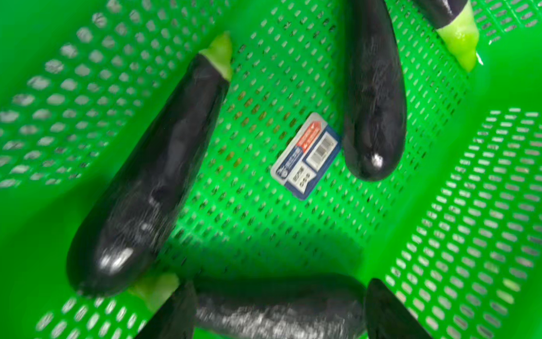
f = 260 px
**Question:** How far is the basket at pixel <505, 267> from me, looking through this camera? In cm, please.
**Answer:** About 15.5 cm.

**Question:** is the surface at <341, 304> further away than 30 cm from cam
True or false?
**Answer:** False.

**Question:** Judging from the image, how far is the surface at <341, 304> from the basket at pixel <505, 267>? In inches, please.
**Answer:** About 3.9 in.

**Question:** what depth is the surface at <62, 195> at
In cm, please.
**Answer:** About 15.0 cm.

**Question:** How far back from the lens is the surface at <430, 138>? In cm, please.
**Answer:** About 21.7 cm.

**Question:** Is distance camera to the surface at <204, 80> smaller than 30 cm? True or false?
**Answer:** True.

